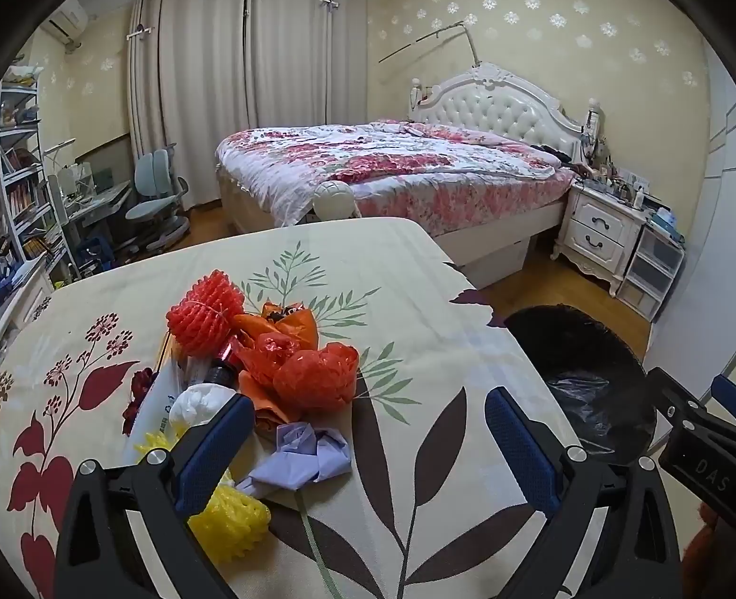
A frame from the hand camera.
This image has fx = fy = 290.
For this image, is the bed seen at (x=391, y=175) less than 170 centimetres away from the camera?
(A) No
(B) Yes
(B) Yes

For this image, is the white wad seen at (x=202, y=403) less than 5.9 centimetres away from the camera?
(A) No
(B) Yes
(A) No

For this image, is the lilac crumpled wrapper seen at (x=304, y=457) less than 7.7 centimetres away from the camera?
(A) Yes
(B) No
(B) No

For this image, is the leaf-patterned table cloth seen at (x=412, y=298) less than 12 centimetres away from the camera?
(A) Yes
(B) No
(B) No

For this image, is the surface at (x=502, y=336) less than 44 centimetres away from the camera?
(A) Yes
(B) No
(A) Yes

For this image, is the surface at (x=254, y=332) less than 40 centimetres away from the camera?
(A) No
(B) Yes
(B) Yes

